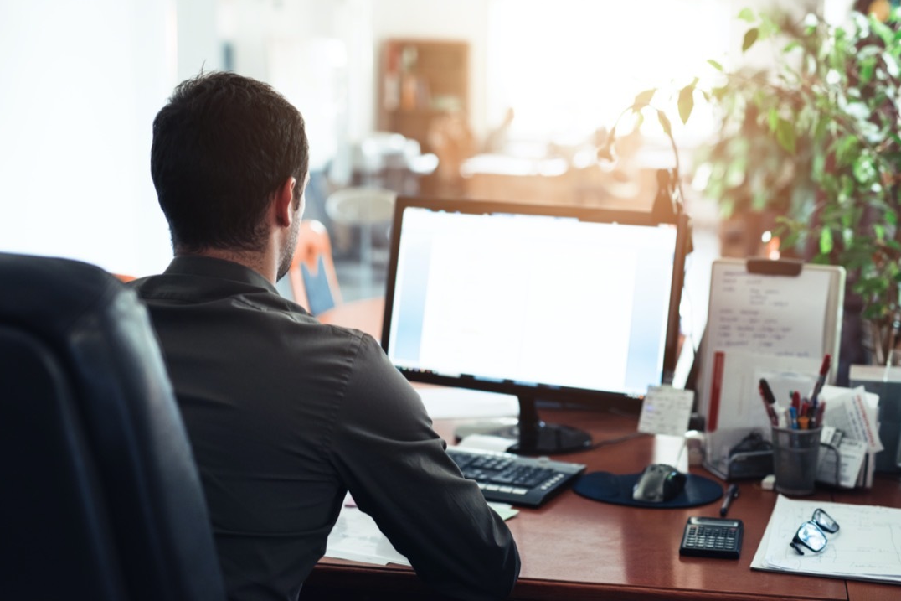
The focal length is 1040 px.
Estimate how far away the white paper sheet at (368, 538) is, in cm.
140.1
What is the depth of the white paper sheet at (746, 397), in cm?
172.6
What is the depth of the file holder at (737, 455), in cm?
165.1
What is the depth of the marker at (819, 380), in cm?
160.0
